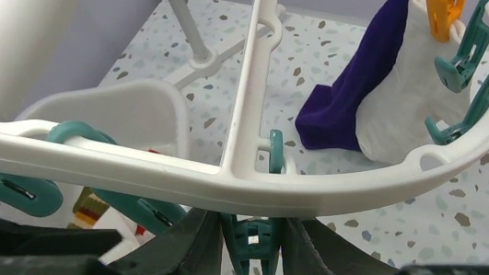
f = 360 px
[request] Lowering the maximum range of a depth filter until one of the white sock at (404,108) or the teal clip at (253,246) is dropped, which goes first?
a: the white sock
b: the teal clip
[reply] a: the white sock
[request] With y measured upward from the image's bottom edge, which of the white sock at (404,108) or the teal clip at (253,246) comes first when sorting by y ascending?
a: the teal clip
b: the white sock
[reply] a: the teal clip
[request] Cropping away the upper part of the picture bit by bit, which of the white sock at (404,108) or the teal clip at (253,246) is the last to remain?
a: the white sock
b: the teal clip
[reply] b: the teal clip
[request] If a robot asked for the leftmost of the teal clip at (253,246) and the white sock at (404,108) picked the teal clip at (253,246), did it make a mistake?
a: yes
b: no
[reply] b: no
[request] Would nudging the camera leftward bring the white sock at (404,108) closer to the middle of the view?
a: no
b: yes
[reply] a: no
